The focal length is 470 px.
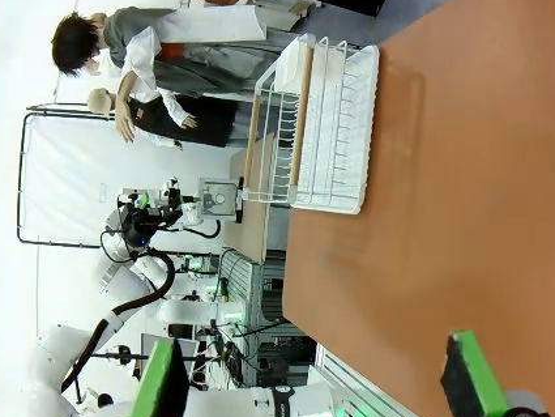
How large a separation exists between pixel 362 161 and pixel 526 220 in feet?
1.425

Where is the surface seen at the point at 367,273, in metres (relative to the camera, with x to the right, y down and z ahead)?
(0.164, 0.119, 0.848)

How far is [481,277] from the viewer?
0.532 m

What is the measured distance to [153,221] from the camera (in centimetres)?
117.6

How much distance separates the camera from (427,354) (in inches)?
24.47

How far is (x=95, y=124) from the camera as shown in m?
3.107

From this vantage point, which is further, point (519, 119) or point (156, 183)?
point (156, 183)

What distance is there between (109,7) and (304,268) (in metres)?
2.885

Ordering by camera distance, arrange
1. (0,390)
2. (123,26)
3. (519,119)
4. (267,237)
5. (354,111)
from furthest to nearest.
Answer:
(0,390)
(267,237)
(123,26)
(354,111)
(519,119)

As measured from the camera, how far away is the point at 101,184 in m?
3.119

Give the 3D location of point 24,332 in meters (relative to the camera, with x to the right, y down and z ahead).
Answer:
(-1.816, 0.846, 2.950)

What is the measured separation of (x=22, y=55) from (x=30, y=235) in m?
1.303

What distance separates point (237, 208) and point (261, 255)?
786 millimetres

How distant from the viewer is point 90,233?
122.10 inches

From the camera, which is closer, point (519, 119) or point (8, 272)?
point (519, 119)

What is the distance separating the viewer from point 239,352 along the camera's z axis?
87.38 inches

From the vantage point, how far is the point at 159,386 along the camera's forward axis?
0.377ft

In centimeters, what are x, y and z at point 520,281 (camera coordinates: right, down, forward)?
(26.3, 7.8, 46.2)

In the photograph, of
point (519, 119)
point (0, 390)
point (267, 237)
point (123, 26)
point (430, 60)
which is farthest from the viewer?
point (0, 390)

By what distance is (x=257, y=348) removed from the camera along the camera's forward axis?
225.7 centimetres

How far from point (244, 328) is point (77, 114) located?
6.335 feet

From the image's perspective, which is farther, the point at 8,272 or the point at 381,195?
the point at 8,272

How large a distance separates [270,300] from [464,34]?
181.2 centimetres
